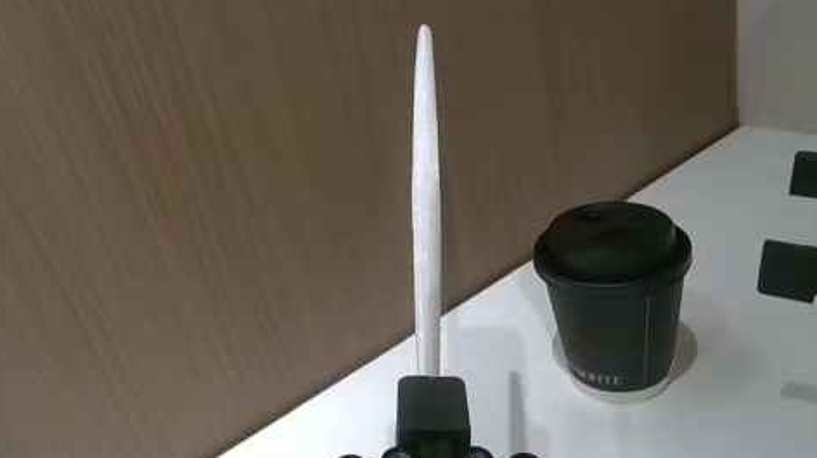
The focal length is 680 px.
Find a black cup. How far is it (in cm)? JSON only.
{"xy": [611, 261], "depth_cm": 37.0}
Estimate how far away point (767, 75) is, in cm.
72.0
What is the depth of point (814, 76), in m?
0.69
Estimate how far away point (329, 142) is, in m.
0.45
